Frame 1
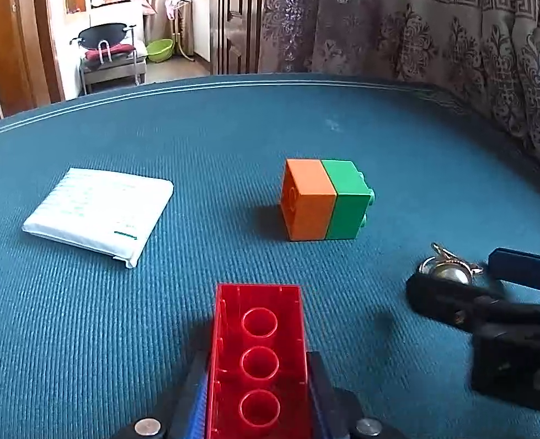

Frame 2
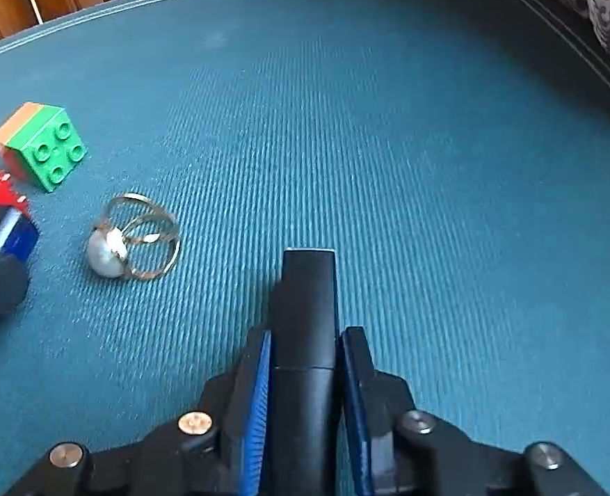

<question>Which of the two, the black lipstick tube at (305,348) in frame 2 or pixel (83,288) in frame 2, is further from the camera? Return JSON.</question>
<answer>{"value": "pixel (83,288) in frame 2"}</answer>
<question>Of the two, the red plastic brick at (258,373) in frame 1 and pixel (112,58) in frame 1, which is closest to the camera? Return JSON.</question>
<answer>{"value": "red plastic brick at (258,373) in frame 1"}</answer>
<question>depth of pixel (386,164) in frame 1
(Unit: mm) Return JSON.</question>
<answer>{"value_mm": 250}</answer>
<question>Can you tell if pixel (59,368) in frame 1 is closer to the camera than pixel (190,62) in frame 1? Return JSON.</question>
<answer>{"value": true}</answer>
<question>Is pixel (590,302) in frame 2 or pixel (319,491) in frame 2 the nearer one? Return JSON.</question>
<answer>{"value": "pixel (319,491) in frame 2"}</answer>
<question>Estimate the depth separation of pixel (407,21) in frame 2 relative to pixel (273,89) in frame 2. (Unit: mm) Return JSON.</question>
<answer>{"value_mm": 36}</answer>
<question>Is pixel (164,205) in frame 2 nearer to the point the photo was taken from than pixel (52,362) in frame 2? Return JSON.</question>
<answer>{"value": false}</answer>
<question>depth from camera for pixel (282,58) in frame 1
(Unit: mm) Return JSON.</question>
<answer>{"value_mm": 474}</answer>
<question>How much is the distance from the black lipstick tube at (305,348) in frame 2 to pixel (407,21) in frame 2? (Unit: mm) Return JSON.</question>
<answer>{"value_mm": 238}</answer>
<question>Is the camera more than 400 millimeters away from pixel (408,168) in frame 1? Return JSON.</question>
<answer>{"value": false}</answer>
